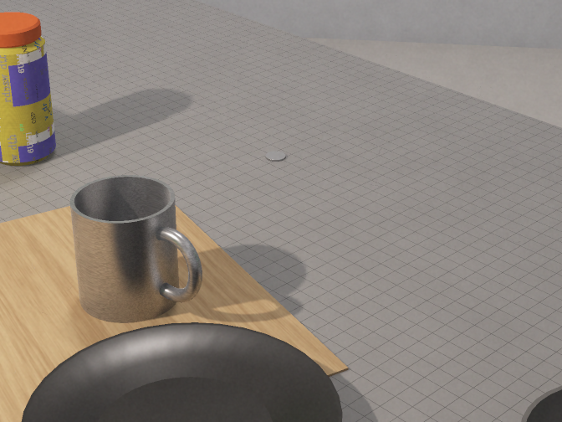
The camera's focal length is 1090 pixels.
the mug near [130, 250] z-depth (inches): 30.1
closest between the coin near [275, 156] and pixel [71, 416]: pixel [71, 416]
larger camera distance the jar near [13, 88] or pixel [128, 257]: jar near [13, 88]
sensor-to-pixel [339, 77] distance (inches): 48.3
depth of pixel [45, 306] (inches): 31.9
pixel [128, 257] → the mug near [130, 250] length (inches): 0.2
